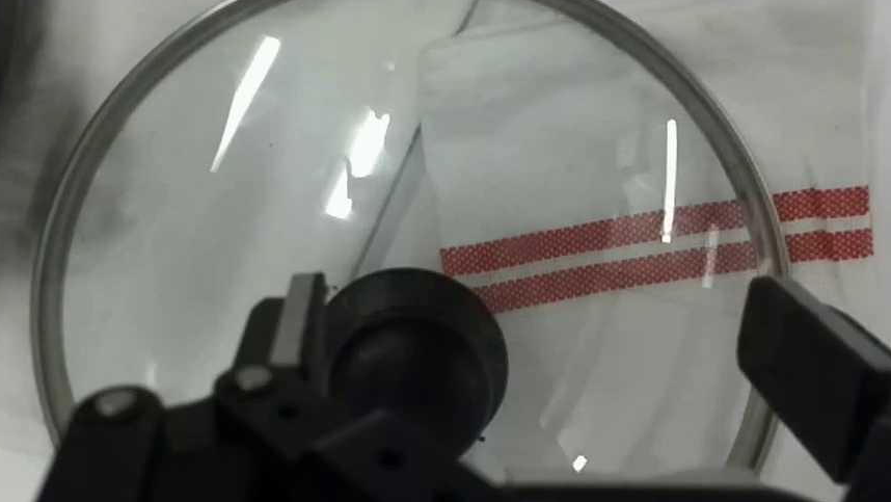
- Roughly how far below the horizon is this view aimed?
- approx. 79°
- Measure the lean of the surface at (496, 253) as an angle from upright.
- approx. 88°
